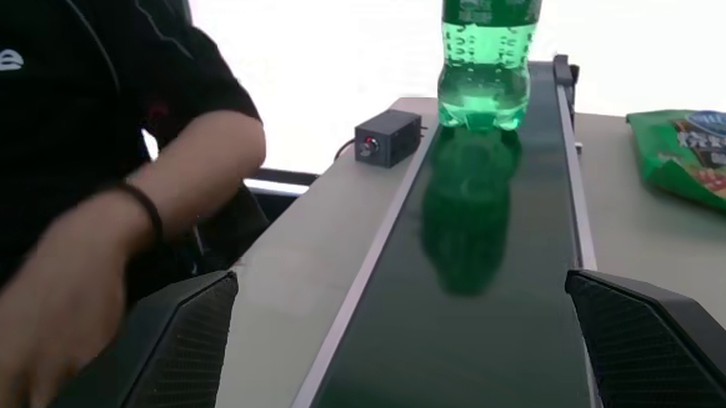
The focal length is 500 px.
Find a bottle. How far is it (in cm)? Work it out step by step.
Location: (492, 33)
Edges: (442, 30), (533, 34)
Span in the image = √((533 - 442)² + (34 - 30)²) = 91 px
True span ≈ 6.0 cm
Depth = focal length · true span / span in the image = 500 · 6.0 / 91 = 33.0 cm
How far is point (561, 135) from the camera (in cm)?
34.4
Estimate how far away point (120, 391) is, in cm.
6.0
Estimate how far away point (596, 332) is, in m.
0.093
